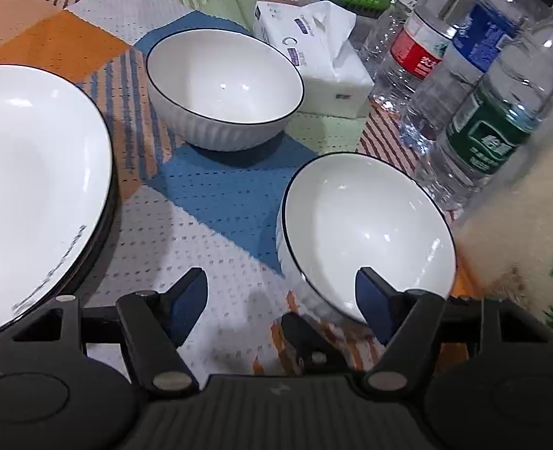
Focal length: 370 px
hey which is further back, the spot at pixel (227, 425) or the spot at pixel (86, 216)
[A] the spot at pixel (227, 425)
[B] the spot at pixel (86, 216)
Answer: B
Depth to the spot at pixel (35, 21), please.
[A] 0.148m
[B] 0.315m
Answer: B
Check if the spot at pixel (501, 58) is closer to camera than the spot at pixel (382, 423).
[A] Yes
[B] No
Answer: B
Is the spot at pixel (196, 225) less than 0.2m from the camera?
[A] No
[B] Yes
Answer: A
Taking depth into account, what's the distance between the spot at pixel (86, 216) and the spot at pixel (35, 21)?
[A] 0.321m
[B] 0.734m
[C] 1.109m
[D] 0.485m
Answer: A
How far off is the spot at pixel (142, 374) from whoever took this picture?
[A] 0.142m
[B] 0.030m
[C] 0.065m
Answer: C
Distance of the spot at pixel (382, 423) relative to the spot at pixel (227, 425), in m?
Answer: 0.025m
